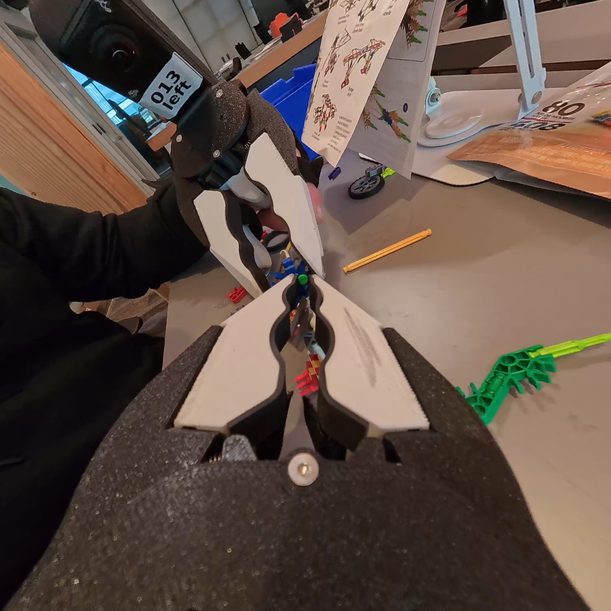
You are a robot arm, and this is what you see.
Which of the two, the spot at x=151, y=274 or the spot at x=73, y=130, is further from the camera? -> spot at x=73, y=130
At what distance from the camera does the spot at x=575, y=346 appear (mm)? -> 135
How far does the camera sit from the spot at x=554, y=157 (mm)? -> 205
